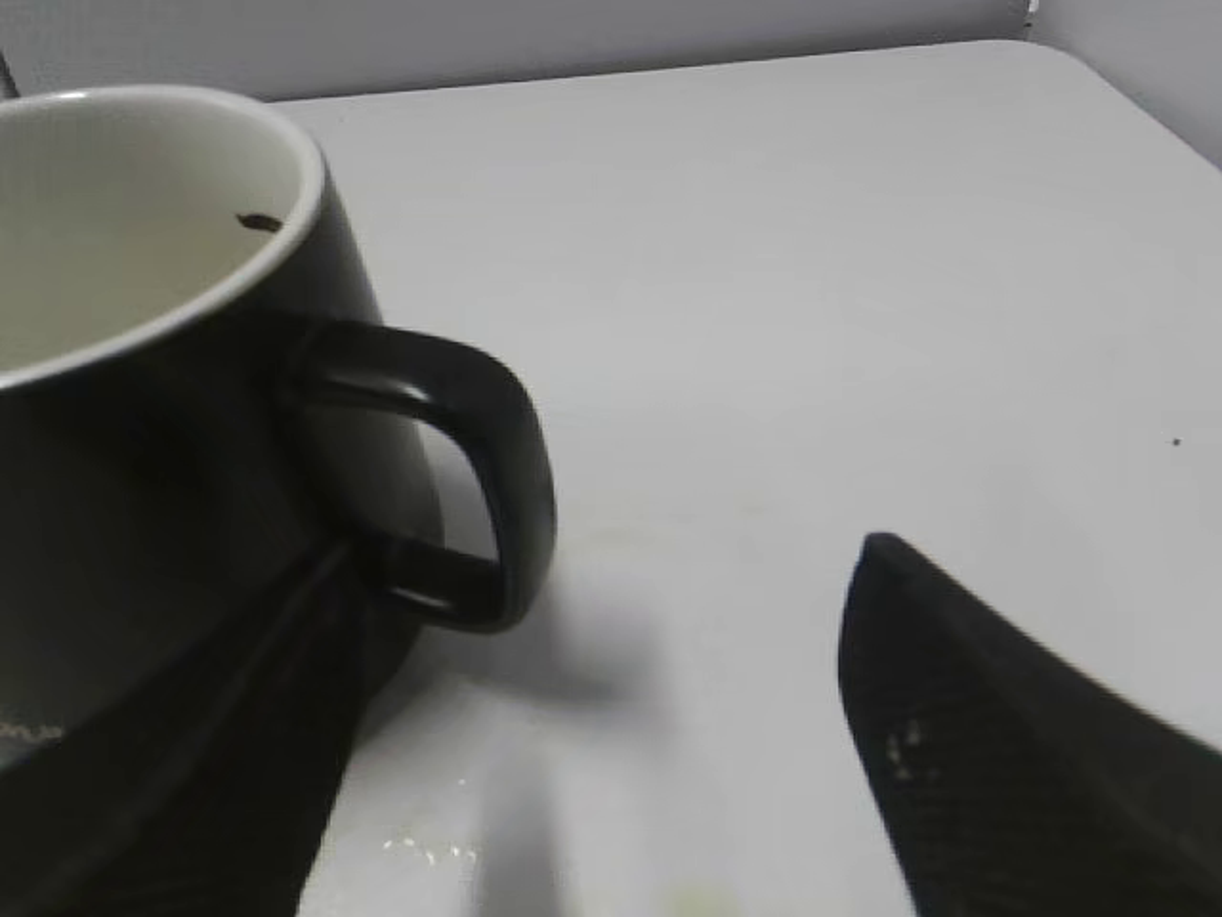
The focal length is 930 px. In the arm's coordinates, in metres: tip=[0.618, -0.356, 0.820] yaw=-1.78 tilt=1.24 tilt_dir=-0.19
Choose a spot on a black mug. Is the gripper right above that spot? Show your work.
Black mug: pixel (205, 381)
Spot straight below the gripper: (617, 793)
Gap right in the image ≈ -0.046 m
Gap up in the image ≈ 0.015 m
Image right, in the arm's axes = (cos(yaw), sin(yaw)) = (cos(-1.78), sin(-1.78)) = (-0.208, -0.978)
Image up, in the arm's axes = (-sin(yaw), cos(yaw)) = (0.978, -0.208)
Move = gap right × image right + gap up × image up = -0.046 × (-0.208, -0.978) + 0.015 × (0.978, -0.208) = (0.024, 0.042) m
Goal = tip + move = (0.618, -0.356) + (0.024, 0.042) = (0.642, -0.314) m
Distance to move = √(0.024² + 0.042²) = 0.048 m
Lined up (within 0.02 m)? 0.048 ≥ 0.02, so no
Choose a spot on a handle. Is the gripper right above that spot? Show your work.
Handle: pixel (443, 383)
Spot straight below the gripper: (617, 793)
Gap right in the image ≈ -0.020 m
Gap up in the image ≈ 0.020 m
Image right, in the arm's axes = (cos(yaw), sin(yaw)) = (cos(-1.78), sin(-1.78)) = (-0.208, -0.978)
Image up, in the arm's axes = (-sin(yaw), cos(yaw)) = (0.978, -0.208)
Move = gap right × image right + gap up × image up = -0.020 × (-0.208, -0.978) + 0.020 × (0.978, -0.208) = (0.024, 0.015) m
Goal = tip + move = (0.618, -0.356) + (0.024, 0.015) = (0.642, -0.341) m
Distance to move = √(0.024² + 0.015²) = 0.028 m
Lined up (within 0.02 m)? 0.028 ≥ 0.02, so no
